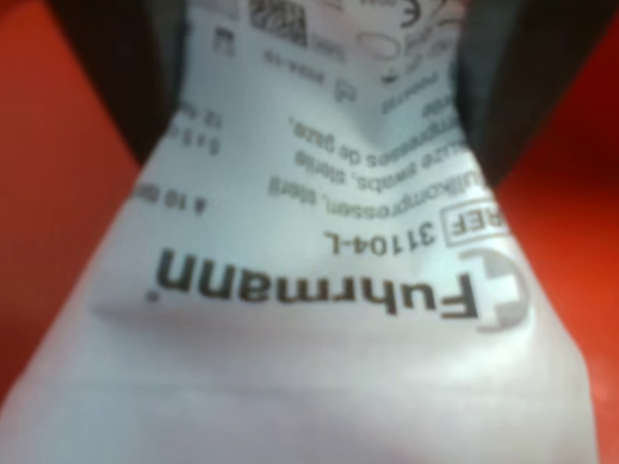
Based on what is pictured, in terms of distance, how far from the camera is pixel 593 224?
0.393 ft

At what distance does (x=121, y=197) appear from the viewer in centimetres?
12.3

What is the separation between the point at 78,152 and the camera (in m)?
0.127

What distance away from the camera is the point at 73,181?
124 mm

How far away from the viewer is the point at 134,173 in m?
0.126

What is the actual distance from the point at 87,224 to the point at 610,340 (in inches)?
3.31

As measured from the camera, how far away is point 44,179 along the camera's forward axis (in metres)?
0.125

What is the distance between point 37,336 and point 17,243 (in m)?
0.017

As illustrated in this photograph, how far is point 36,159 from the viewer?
0.127 m

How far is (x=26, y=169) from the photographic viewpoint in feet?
0.412

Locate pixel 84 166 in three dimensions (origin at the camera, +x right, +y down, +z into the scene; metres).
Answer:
(-0.039, -0.011, 0.126)

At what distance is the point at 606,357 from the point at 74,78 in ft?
0.338

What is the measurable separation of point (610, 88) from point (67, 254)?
90 millimetres

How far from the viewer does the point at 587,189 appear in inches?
4.86

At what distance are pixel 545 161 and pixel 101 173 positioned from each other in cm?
7.6

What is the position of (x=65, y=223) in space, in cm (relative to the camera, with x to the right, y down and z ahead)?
(-4.0, -0.1, 12.0)

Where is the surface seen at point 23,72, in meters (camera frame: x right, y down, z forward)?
(-0.053, -0.030, 0.136)
